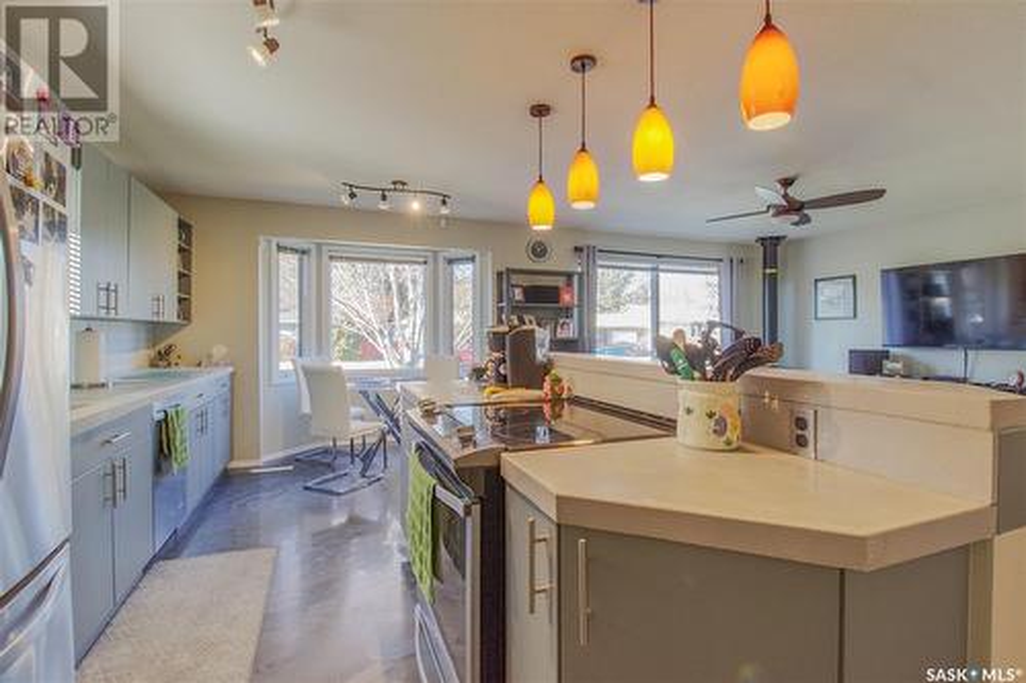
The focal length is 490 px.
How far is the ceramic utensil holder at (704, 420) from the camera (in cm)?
119.3
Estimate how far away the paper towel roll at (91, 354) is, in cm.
249.6
